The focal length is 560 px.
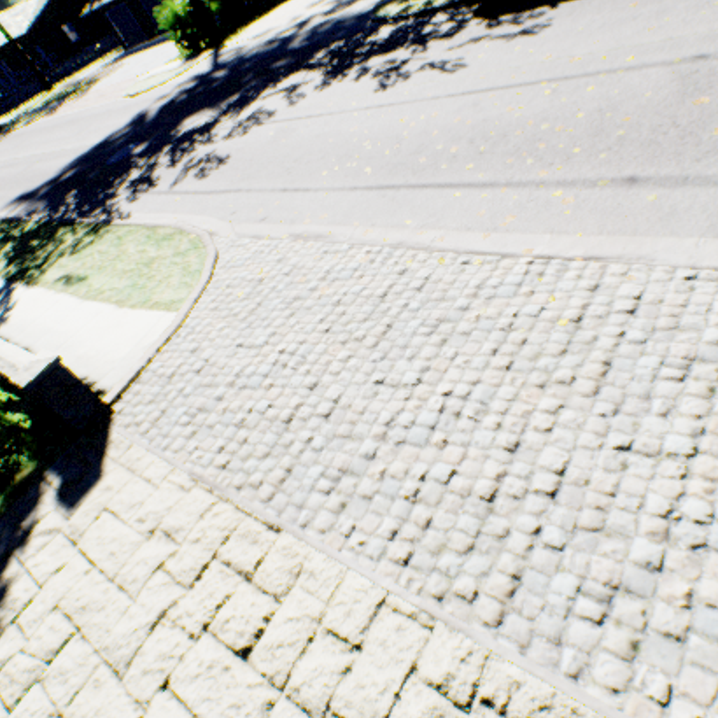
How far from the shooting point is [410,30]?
43.2 ft

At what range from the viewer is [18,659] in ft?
15.8

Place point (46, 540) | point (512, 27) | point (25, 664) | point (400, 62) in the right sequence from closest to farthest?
point (25, 664) → point (46, 540) → point (512, 27) → point (400, 62)

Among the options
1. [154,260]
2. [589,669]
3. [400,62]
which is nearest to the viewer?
[589,669]

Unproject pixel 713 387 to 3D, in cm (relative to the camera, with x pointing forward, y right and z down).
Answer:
(362, 233, 18)

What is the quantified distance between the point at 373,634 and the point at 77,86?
152ft

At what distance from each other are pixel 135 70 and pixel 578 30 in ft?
99.5

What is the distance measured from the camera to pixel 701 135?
18.1 feet

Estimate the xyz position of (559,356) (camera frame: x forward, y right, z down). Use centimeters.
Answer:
(434, 157, -3)

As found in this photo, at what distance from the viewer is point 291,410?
17.6 ft

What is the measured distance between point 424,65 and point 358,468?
9.33 metres

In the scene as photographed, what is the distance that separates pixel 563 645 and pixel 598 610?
0.27 metres

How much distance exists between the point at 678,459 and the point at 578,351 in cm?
111

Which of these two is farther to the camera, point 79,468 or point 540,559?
point 79,468

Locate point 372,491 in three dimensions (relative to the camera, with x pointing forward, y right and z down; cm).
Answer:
(436, 11, 98)

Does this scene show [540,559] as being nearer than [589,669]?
No

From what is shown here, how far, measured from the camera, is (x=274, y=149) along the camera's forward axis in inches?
435

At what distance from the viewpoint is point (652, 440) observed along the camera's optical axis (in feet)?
11.8

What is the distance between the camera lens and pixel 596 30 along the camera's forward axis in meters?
8.46

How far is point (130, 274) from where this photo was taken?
9331 mm

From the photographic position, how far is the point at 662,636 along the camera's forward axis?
296 cm

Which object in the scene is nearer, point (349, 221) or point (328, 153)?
point (349, 221)

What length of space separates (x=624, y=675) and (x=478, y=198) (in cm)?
499
